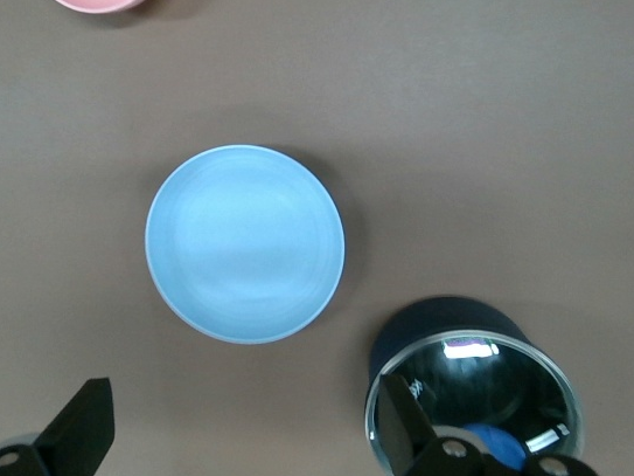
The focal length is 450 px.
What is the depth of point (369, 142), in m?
0.43
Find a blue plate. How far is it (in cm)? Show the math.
Location: (245, 249)
Opposite edges: (245, 145), (245, 343)
Size in pixels = 343 - 145 = 198 px
Real size ≈ 20.0 cm
Depth = focal length · real size / size in pixels = 450 · 20.0 / 198 = 45.5 cm
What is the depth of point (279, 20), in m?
0.42
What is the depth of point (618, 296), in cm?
41.7
